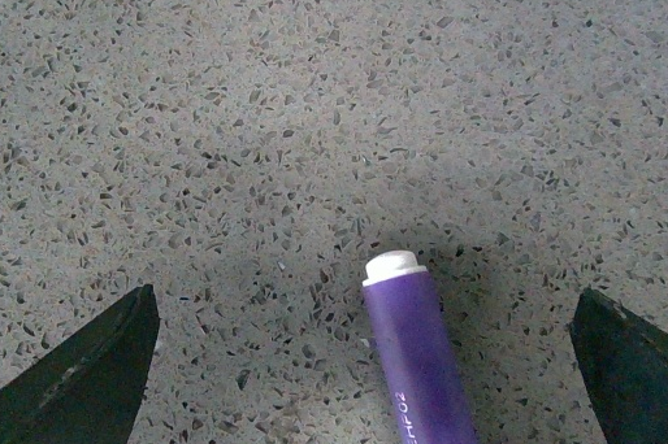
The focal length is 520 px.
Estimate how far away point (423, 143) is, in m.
0.134
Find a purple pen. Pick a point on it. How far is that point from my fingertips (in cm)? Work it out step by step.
Where the fingertips would meet: at (359, 308), depth ≈ 10.2 cm
Purple pen: at (439, 442), depth ≈ 10.4 cm
Ahead = object depth - fingertip depth = 10.4 - 10.2 = 0.2 cm
Right of the fingertips ≈ 1.6 cm
Down from the fingertips ≈ 2.8 cm
Straight-line distance = √(ahead² + right² + down²) = √(0.2² + 1.6² + 2.8²) = 3.2 cm
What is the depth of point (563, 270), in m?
0.123
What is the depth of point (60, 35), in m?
0.150
